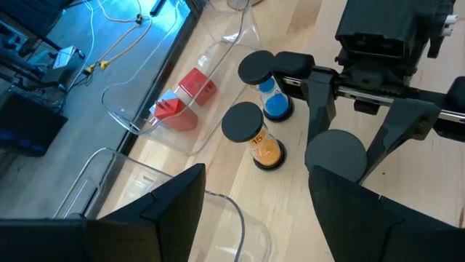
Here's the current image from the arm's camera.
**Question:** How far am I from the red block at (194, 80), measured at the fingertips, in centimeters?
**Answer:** 34.3cm

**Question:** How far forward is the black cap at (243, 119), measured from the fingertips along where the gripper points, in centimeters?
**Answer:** 14.1cm

